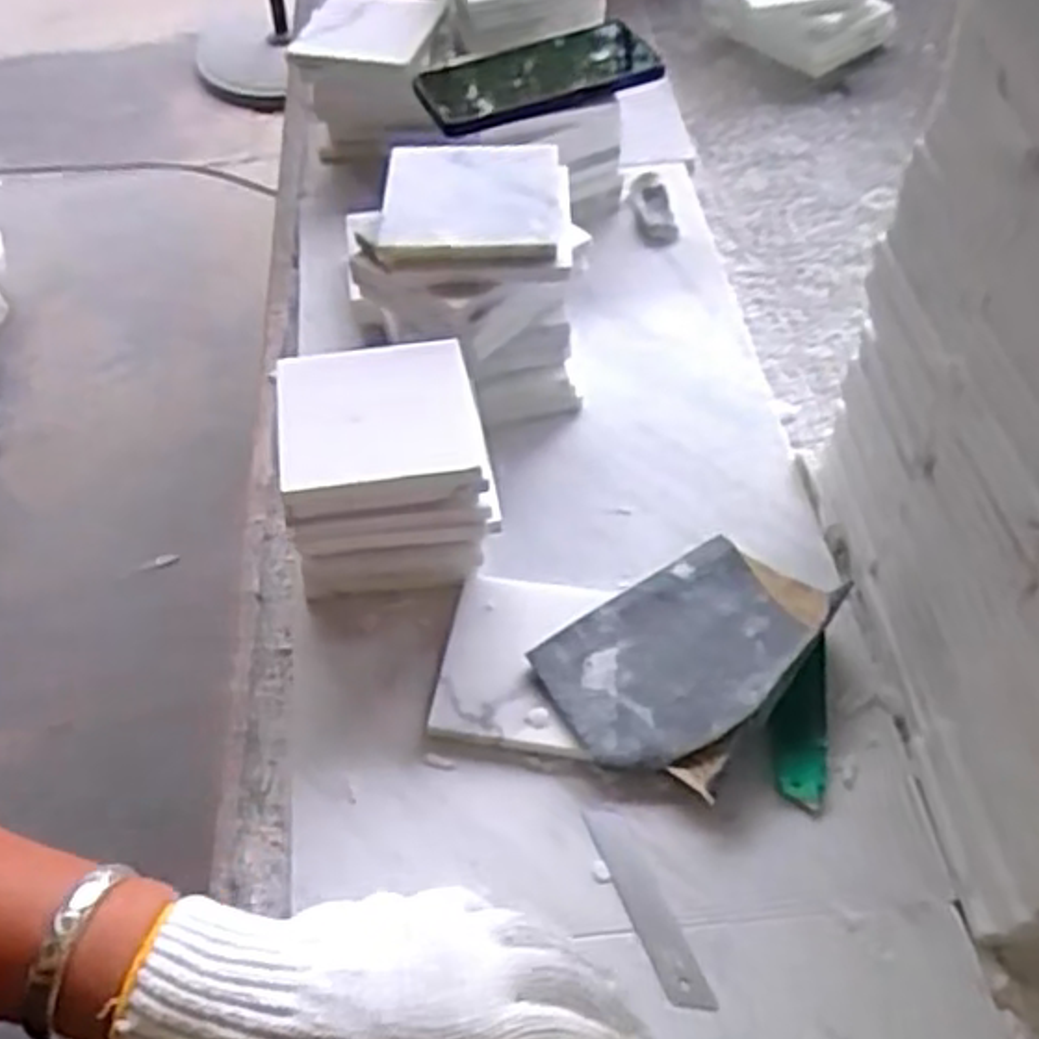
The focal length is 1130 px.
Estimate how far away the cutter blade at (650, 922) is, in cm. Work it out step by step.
Endpoints: (600, 809), (697, 1010)
Actual size ≈ 10.2 cm
Size in the image = √((697 - 600)² + (1010 - 809)²) = 223 px
Distance = focal length · actual size / size in the image = 1130 · 10.2 / 223 = 51.7 cm
